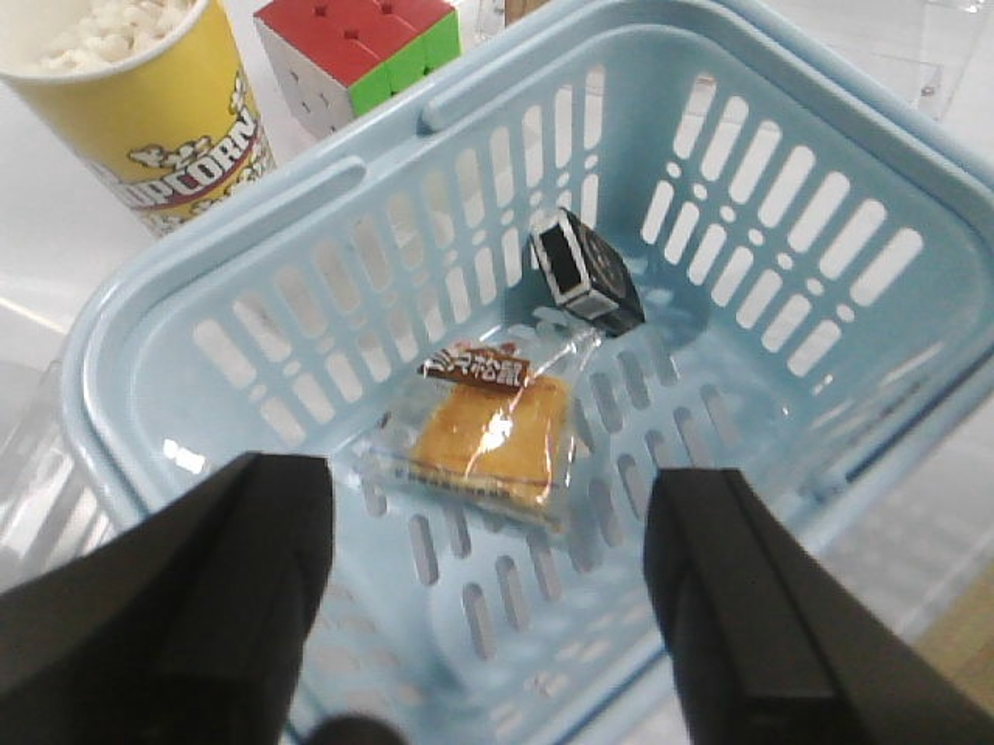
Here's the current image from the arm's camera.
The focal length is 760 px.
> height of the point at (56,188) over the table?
0mm
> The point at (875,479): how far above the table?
188mm
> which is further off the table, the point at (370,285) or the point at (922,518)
the point at (370,285)
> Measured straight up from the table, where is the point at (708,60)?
164mm
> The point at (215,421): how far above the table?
112mm
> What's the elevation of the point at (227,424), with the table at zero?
101mm
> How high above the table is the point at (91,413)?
192mm
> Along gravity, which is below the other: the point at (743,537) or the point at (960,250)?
the point at (960,250)
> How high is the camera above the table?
422mm
